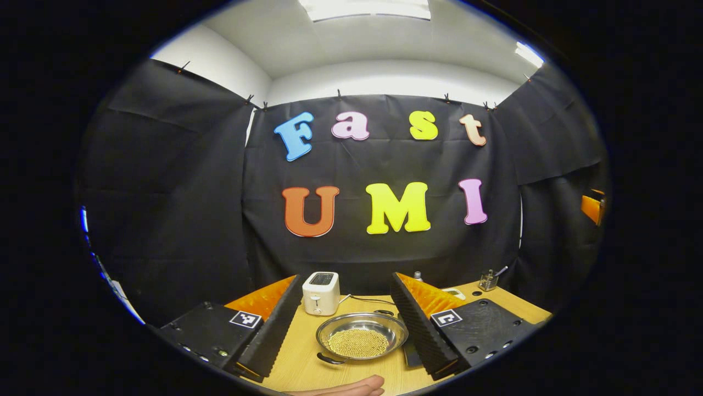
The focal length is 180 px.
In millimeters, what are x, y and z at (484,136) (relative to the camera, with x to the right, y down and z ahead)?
(970, -537, 928)

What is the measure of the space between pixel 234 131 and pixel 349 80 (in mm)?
1126

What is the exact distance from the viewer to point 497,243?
2.558 feet

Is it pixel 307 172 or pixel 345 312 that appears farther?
pixel 307 172

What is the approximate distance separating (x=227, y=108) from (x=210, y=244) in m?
0.96

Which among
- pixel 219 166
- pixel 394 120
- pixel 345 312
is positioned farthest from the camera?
pixel 394 120

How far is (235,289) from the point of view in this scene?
0.69 m

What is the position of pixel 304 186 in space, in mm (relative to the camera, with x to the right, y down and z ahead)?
(-251, -87, 920)

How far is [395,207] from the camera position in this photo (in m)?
0.90

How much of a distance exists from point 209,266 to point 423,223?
1153 mm

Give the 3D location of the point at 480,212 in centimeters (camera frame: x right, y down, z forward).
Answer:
(77.9, 7.5, 84.7)

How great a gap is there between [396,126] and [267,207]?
92.4 centimetres

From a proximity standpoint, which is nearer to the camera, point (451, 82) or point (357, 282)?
point (357, 282)

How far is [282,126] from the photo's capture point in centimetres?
94.8

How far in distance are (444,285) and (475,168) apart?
0.83 m

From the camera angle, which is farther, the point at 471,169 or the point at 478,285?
the point at 471,169

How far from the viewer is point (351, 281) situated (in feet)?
2.77

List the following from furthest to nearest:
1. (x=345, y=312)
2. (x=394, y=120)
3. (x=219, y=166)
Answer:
1. (x=394, y=120)
2. (x=219, y=166)
3. (x=345, y=312)

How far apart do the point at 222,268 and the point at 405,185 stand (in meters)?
1.11

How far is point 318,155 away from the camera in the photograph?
0.93m

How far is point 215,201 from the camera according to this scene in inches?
28.77

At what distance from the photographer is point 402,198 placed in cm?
90.3

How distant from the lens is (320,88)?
4.283 feet
